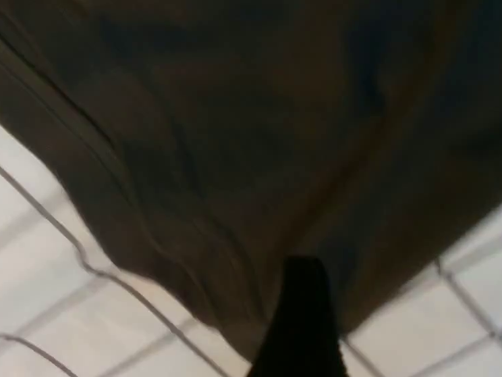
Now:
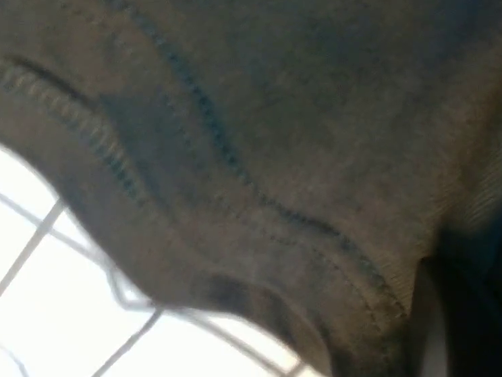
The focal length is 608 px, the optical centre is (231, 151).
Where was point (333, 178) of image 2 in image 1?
[241, 209]
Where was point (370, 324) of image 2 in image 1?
[246, 301]
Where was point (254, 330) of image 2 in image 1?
[168, 302]
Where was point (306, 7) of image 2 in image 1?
[245, 112]
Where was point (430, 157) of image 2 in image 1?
[297, 205]
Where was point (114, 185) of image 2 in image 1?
[102, 195]
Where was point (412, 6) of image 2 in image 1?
[301, 123]
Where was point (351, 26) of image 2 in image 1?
[268, 126]
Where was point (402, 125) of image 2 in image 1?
[285, 185]
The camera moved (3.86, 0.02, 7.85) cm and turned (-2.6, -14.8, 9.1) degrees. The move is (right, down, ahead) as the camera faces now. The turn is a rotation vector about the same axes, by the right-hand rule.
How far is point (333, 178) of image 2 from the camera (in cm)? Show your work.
Same point in image 1: (241, 209)
Lens distortion: small
Corrected for the turn = (241, 209) rotated by (2.6, 14.8, -9.1) degrees = (409, 168)
Parallax in x = 409 - 333 = 76 px
Pixels from centre = 409 - 231 = 178 px
Depth = (focal length · move right - pixels from centre · move ahead) / parallax = (608 · 3.86 - 178 · 7.85) / 76 = (2346.88 - 1397.3) / 76 = 949.58 / 76 = 12.5 cm
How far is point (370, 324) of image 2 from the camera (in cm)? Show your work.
Same point in image 1: (246, 301)
Lens distortion: small
Corrected for the turn = (246, 301) rotated by (2.6, 14.8, -9.1) degrees = (429, 261)
Parallax in y = 261 - 324 = -63 px
Pixels from centre = 261 - 151 = 110 px
Depth = (focal length · move down - pixels from centre · move ahead) / parallax = (608 · 0.02 - 110 · 7.85) / (-63) = (12.16 - 863.5) / (-63) = -851.34 / (-63) = 13.5 cm
